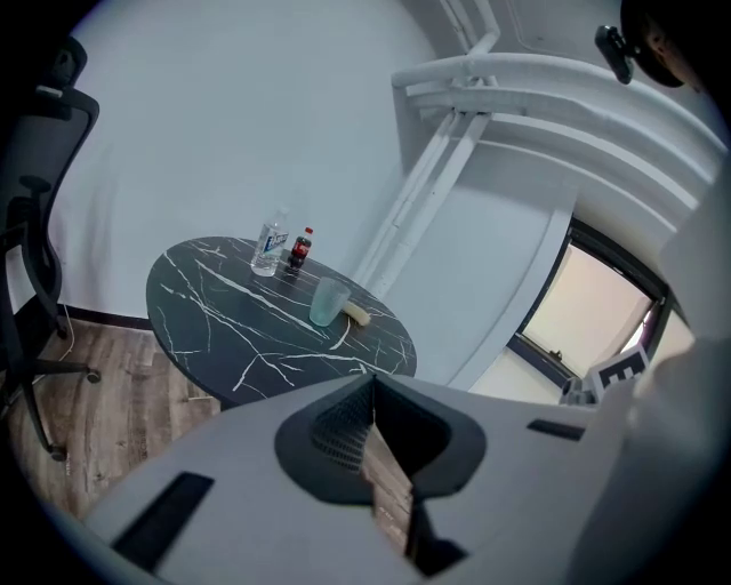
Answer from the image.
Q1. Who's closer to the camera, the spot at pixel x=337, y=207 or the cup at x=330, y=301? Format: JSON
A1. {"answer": "cup at x=330, y=301"}

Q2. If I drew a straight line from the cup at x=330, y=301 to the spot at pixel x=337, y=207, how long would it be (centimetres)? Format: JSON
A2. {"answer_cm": 86.1}

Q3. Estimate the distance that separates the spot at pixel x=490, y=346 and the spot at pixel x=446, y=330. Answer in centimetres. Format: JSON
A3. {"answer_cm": 24.0}

